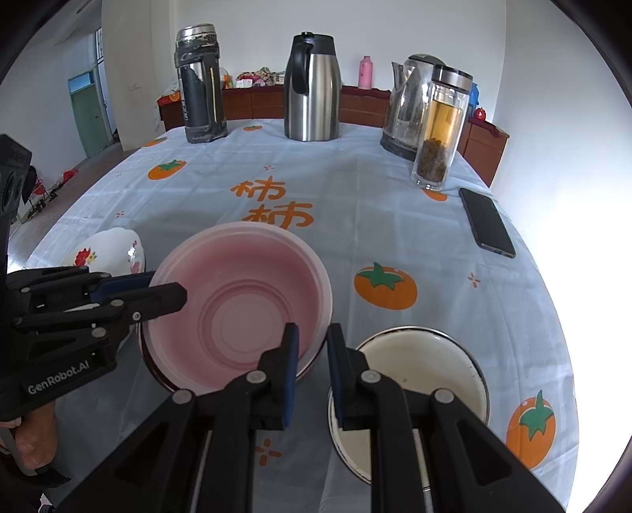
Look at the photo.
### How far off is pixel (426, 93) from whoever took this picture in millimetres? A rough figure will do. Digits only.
352

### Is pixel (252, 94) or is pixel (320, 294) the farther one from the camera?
pixel (252, 94)

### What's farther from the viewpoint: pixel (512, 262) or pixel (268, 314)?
pixel (512, 262)

